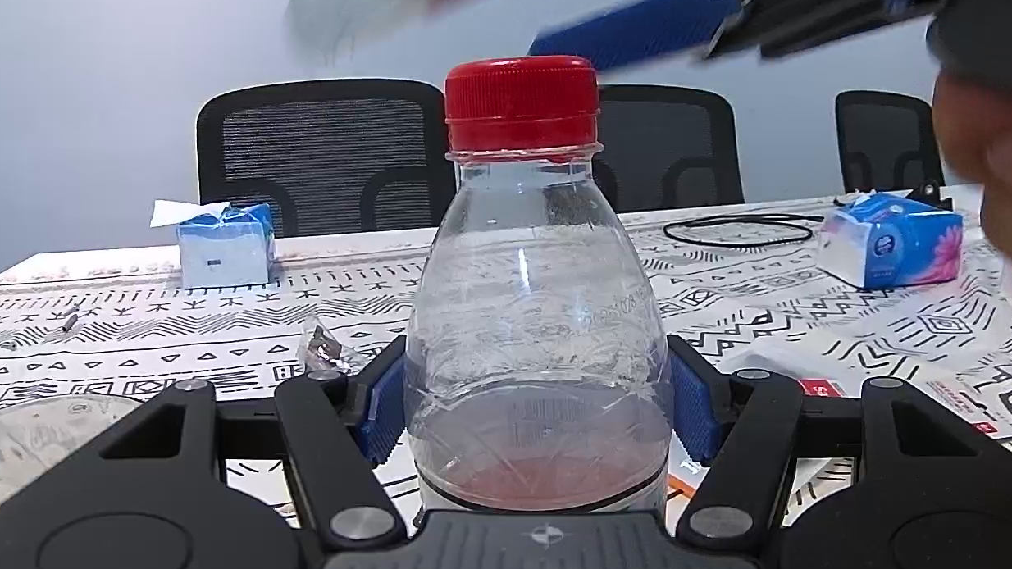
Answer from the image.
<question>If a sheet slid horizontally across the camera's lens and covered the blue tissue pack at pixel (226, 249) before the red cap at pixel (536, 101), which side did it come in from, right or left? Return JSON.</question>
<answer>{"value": "left"}</answer>
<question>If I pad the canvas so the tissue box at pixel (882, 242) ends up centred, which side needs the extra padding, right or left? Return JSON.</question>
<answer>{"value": "right"}</answer>
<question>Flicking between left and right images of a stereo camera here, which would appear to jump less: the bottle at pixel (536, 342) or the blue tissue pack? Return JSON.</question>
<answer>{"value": "the blue tissue pack"}</answer>
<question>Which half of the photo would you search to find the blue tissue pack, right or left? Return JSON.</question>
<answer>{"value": "left"}</answer>
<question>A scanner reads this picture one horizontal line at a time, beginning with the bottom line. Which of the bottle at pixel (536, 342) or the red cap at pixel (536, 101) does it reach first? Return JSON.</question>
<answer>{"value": "the bottle"}</answer>
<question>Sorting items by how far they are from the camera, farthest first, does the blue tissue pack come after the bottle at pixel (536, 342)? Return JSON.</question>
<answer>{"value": "no"}</answer>
